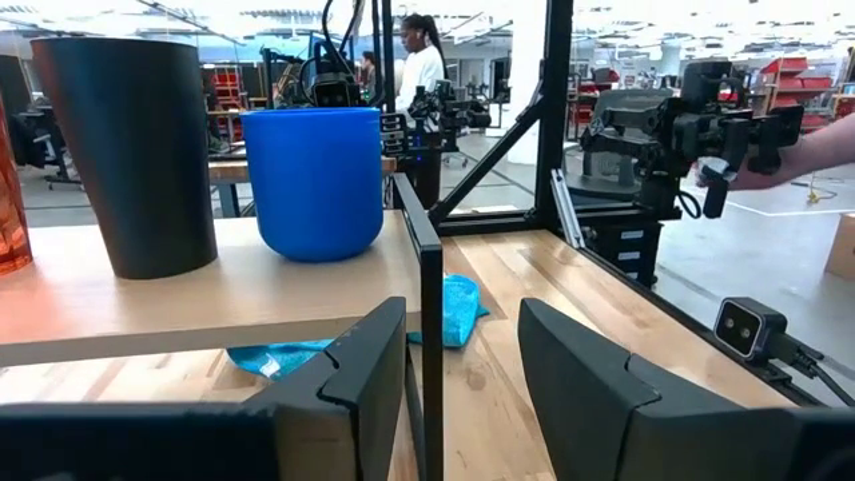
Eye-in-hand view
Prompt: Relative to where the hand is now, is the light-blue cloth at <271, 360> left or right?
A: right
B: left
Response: B

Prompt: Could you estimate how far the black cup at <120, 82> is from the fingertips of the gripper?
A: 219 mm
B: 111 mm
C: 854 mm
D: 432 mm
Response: A

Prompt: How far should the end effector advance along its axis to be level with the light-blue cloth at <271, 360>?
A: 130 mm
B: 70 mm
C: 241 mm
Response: C

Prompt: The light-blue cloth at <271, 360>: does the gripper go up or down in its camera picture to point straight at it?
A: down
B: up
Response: A

